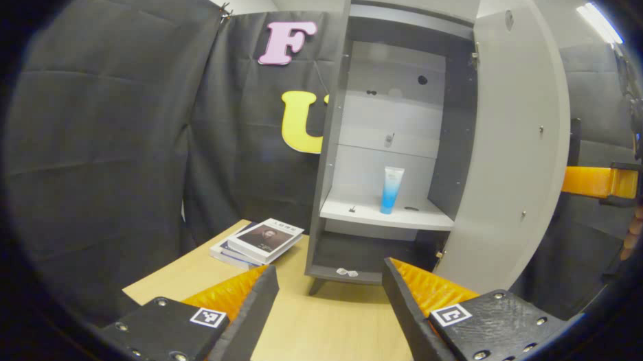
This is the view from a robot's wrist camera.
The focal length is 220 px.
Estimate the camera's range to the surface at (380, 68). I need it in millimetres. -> Roughly 719 millimetres.
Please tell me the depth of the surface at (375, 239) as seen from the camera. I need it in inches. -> 32.8 inches.
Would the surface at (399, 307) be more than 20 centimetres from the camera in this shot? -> No
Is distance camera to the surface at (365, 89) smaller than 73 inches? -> Yes
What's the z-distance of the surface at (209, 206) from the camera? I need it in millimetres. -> 1149 millimetres from the camera.
